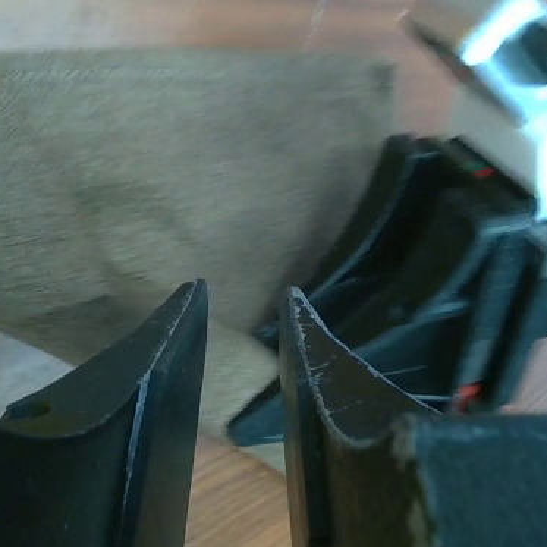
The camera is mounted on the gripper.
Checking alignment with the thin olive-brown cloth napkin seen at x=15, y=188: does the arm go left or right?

left

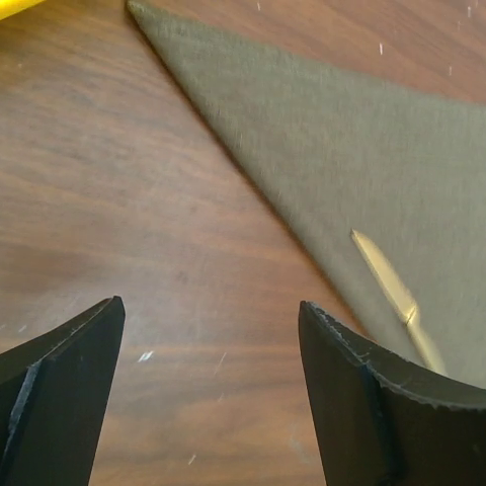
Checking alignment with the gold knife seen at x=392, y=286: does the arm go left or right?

right

